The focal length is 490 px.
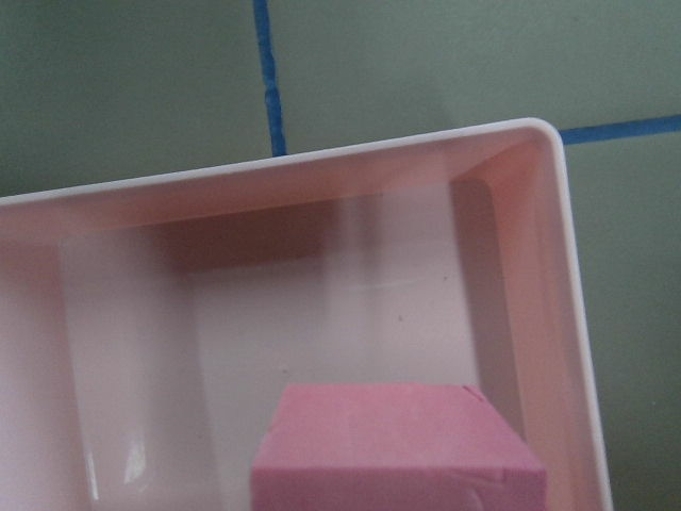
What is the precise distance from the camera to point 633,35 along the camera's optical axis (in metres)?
0.316

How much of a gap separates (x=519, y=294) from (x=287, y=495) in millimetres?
238

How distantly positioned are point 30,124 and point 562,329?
14.73 inches

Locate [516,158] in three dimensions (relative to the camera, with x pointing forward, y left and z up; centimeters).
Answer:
(26.0, -9.2, 5.1)

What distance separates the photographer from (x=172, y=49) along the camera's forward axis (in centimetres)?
34.5

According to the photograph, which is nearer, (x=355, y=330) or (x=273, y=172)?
(x=273, y=172)

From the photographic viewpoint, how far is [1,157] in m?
0.356

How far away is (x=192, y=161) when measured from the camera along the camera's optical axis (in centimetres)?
34.3

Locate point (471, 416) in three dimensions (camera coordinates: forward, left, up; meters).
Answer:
(0.119, -0.032, -0.040)

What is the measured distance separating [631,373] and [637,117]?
16.4cm

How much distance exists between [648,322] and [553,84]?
6.49 inches

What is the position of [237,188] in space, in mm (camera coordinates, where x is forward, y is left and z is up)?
(270, 57, 36)

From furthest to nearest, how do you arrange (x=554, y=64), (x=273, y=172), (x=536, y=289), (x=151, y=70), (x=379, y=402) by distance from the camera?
(x=151, y=70)
(x=554, y=64)
(x=536, y=289)
(x=273, y=172)
(x=379, y=402)

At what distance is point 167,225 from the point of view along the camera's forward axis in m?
0.342

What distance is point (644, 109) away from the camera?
1.033ft

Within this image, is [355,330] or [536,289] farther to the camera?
[355,330]

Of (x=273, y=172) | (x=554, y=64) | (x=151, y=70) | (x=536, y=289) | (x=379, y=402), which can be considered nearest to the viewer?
(x=379, y=402)

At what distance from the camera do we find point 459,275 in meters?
0.323

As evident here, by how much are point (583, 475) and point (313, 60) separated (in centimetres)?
29.1

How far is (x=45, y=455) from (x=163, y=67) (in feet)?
0.890

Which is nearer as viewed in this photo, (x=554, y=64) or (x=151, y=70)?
(x=554, y=64)

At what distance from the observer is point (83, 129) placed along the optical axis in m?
0.350

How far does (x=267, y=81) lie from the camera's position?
338 millimetres
